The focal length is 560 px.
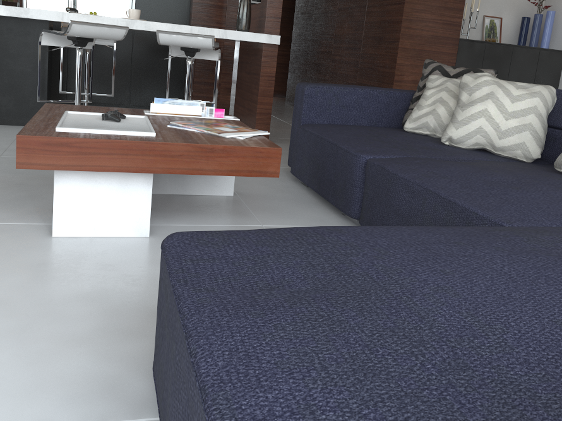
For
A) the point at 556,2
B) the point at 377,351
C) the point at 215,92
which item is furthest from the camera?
the point at 556,2

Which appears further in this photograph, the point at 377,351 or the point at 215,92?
the point at 215,92

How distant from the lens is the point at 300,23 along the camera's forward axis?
668 cm

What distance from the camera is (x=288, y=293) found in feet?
2.75

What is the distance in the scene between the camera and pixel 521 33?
5.10m

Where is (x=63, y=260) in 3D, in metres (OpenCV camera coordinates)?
(-0.62, 0.14, 1.61)

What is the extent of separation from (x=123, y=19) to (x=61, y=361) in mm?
2786

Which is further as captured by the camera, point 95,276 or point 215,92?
point 215,92

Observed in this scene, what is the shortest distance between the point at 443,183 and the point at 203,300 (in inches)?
44.6

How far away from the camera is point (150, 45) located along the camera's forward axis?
195 inches

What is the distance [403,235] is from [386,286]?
290 mm

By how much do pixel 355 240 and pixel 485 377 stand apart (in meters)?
0.45

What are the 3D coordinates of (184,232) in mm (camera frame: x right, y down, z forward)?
(-185, 42, 1076)

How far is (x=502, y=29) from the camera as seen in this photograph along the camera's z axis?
5.18m

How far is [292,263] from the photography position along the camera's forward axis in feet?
3.12

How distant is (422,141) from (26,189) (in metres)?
1.69

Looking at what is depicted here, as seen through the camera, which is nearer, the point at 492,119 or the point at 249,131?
the point at 249,131

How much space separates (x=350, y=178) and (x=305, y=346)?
1.57 m

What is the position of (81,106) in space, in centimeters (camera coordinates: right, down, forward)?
(-84, -44, 230)

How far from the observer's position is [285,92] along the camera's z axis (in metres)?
8.04

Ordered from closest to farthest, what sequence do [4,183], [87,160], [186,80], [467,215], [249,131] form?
[467,215], [87,160], [249,131], [4,183], [186,80]

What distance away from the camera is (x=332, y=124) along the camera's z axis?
9.66 feet

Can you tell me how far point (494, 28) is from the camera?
5.13 meters
